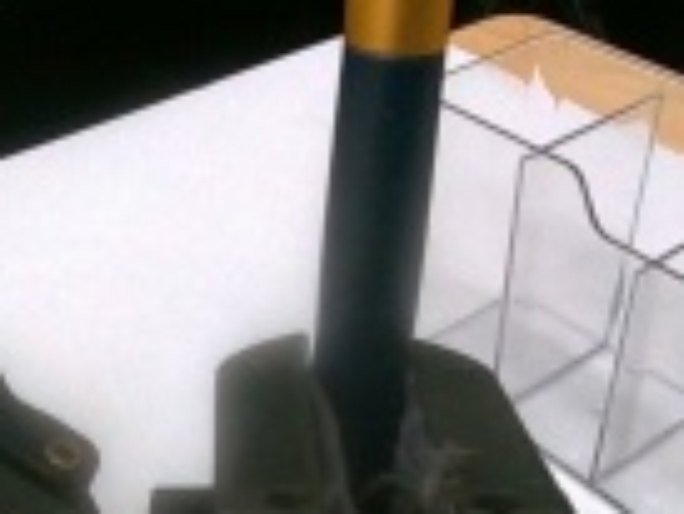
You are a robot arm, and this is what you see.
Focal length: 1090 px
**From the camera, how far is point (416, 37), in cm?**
Approximately 8.1 cm.

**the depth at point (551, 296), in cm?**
The depth is 31.4 cm.

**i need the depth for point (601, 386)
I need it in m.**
Roughly 0.312 m.

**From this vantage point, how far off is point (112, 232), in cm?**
44.7 cm, roughly.

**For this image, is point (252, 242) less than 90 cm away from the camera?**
Yes

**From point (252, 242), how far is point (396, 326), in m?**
It comes to 0.357 m.

